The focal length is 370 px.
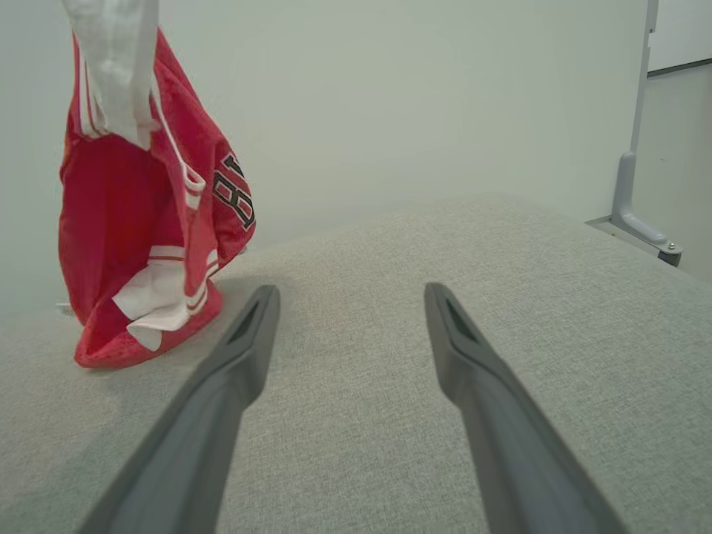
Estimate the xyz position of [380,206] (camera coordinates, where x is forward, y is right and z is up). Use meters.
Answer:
(0.853, 0.057, 0.139)

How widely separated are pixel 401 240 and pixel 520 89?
1.883ft

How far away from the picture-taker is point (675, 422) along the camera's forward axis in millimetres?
210

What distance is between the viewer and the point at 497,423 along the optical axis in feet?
0.226

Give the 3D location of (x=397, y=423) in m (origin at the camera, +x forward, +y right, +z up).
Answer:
(0.236, 0.027, -0.101)

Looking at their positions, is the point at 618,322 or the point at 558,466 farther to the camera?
the point at 618,322

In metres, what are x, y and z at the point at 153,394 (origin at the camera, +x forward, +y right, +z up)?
(0.290, -0.165, -0.104)

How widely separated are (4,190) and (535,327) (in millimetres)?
941

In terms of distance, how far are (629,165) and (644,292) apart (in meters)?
0.779

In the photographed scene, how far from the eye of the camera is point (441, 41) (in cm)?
72.4

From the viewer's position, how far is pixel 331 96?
2.405ft

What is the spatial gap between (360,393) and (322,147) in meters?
0.624

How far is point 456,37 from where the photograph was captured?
0.725 metres

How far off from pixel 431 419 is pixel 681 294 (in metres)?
0.238

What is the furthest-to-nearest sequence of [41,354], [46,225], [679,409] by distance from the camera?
[46,225] > [41,354] > [679,409]

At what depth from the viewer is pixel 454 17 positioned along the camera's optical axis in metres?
0.709

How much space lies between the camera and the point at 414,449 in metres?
0.222

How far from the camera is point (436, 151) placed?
32.43 inches

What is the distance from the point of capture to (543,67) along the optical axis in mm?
781

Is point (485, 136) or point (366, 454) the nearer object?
point (366, 454)

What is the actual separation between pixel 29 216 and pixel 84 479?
719 millimetres

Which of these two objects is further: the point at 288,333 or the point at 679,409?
the point at 288,333

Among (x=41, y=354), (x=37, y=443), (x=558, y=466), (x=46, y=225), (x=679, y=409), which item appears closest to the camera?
(x=558, y=466)
